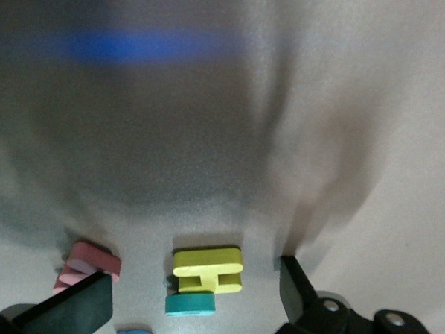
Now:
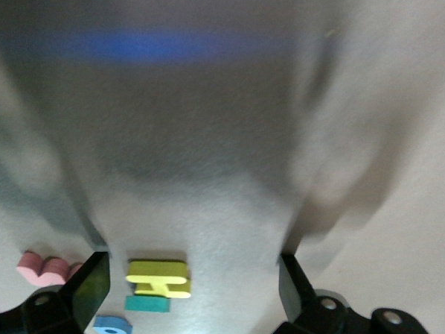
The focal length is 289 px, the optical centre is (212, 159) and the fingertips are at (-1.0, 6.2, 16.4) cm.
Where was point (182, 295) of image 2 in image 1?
[233, 288]
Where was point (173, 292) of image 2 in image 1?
[223, 286]
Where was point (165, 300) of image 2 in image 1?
[213, 296]
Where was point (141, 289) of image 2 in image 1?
[186, 286]
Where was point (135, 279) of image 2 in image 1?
[181, 272]
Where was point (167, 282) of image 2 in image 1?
[220, 272]
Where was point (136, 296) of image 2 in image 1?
[180, 294]
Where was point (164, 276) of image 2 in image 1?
[217, 264]
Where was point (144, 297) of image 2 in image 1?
[189, 295]
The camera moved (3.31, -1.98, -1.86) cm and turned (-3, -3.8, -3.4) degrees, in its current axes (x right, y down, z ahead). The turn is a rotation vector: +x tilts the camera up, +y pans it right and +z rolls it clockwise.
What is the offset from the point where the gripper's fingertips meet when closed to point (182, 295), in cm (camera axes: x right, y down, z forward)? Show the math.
Same point in image 1: (233, 288)
Lens distortion: small
Corrected for the turn = (233, 288) rotated by (3, 3.8, 3.4) degrees = (245, 273)
Parallax in x = 245 - 182 = 63 px
Pixels from centre = 245 - 212 = 33 px
Depth = (focal length * move right - pixels from centre * move ahead) / parallax = (289 * 3.31 - 33 * (-1.86)) / 63 = (956.59 - (-61.38)) / 63 = 1017.97 / 63 = 16.2 cm
Right of the camera = (x - centre x) * depth / focal length = (182 - 212) * 16.2 / 289 = -1.7 cm
Down from the camera = (y - centre y) * depth / focal length = (295 - 159) * 16.2 / 289 = 7.6 cm
From the fingertips = (right, down, depth) - fingertips = (-1.7, 7.6, 16.2) - (-1.0, 6.2, 16.4) = (-0.7, 1.4, -0.2) cm
Between the fingers? maybe
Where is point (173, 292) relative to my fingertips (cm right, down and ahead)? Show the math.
Same point in image 1: (223, 286)
Lens distortion: small
Corrected for the turn = (223, 286) rotated by (3, 3.8, 3.4) degrees = (235, 270)
Parallax in x = 235 - 173 = 62 px
Pixels from centre = 235 - 212 = 23 px
Depth = (focal length * move right - pixels from centre * move ahead) / parallax = (289 * 3.31 - 23 * (-1.86)) / 62 = (956.59 - (-42.78)) / 62 = 999.37 / 62 = 16.1 cm
Right of the camera = (x - centre x) * depth / focal length = (173 - 212) * 16.1 / 289 = -2.2 cm
Down from the camera = (y - centre y) * depth / focal length = (292 - 159) * 16.1 / 289 = 7.4 cm
From the fingertips = (right, down, depth) - fingertips = (-2.2, 7.4, 16.1) - (-1.0, 6.2, 16.4) = (-1.2, 1.2, -0.3) cm
Between the fingers? maybe
